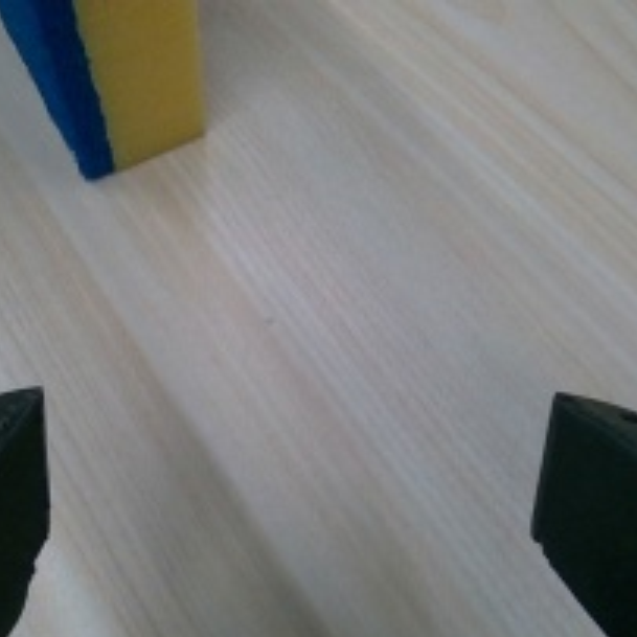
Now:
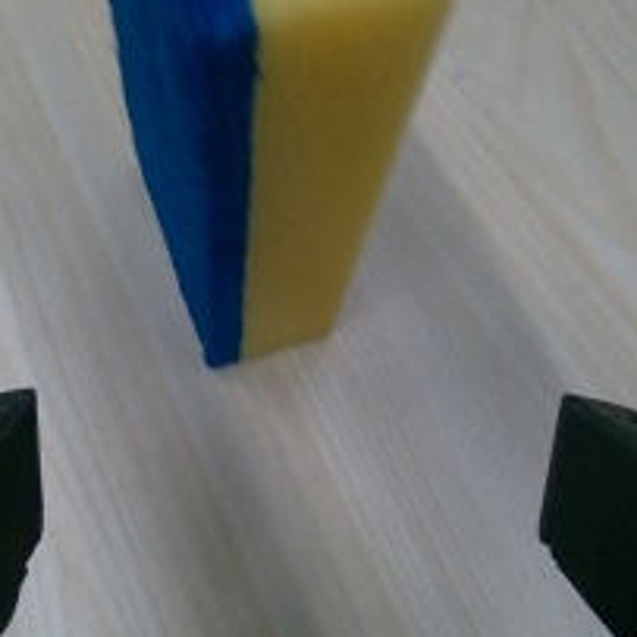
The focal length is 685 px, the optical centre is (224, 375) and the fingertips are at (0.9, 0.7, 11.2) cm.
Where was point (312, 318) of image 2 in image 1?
[180, 123]
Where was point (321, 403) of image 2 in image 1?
[205, 198]
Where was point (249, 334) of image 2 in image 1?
[119, 150]
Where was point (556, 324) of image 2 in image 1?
[427, 93]
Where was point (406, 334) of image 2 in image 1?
[279, 121]
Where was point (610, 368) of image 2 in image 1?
[486, 124]
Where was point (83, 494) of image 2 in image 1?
out of view
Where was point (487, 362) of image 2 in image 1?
[364, 136]
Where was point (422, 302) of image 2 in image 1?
[289, 89]
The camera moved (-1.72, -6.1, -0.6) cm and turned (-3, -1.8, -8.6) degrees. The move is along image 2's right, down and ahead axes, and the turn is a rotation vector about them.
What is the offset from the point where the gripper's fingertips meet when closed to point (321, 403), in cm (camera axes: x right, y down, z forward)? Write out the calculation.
Match in image 1: (205, 198)
Lens distortion: small
Corrected for the turn = (205, 198) rotated by (3, 1.8, 8.6) degrees = (256, 160)
Parallax in y = 160 - 403 = -243 px
Pixels from centre = 160 - 375 = -215 px
Depth = (focal length · move down - pixels from centre · move ahead) / parallax = (685 · (-6.1) - (-215) · (-0.6)) / (-243) = (-4178.5 - 129) / (-243) = -4307.5 / (-243) = 17.7 cm
Right of the camera = (x - centre x) · depth / focal length = (321 - 224) · 17.7 / 685 = 2.5 cm
Down from the camera = (y - centre y) · depth / focal length = (403 - 375) · 17.7 / 685 = 0.7 cm
Offset = (right, down, depth) - fingertips = (2.5, 0.7, 17.7) - (0.9, 0.7, 11.2) = (1.6, 0.0, 6.5) cm
Would the fingertips close on that exact spot? no
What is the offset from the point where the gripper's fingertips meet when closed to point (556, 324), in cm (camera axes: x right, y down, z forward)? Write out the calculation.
Match in image 1: (427, 93)
Lens distortion: small
Corrected for the turn = (427, 93) rotated by (3, 1.8, 8.6) degrees = (500, 84)
Parallax in y = 84 - 324 = -240 px
Pixels from centre = 84 - 375 = -291 px
Depth = (focal length · move down - pixels from centre · move ahead) / parallax = (685 · (-6.1) - (-291) · (-0.6)) / (-240) = (-4178.5 - 174.6) / (-240) = -4353.1 / (-240) = 18.1 cm
Right of the camera = (x - centre x) · depth / focal length = (556 - 224) · 18.1 / 685 = 8.8 cm
Down from the camera = (y - centre y) · depth / focal length = (324 - 375) · 18.1 / 685 = -1.3 cm
Offset = (right, down, depth) - fingertips = (8.8, -1.3, 18.1) - (0.9, 0.7, 11.2) = (7.9, -2.0, 6.9) cm
Would the fingertips close on that exact spot? no
